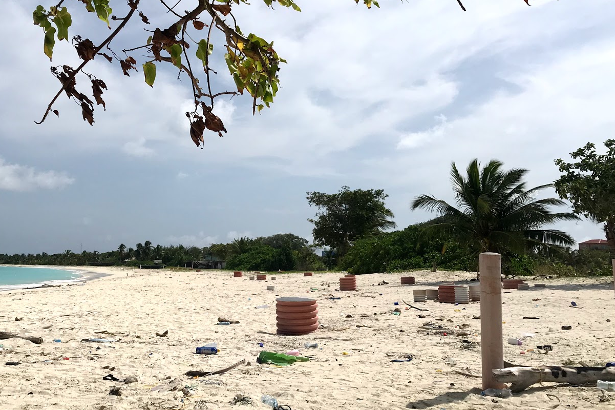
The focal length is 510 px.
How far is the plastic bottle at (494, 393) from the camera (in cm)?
435.5
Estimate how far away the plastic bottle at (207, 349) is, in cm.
673.8
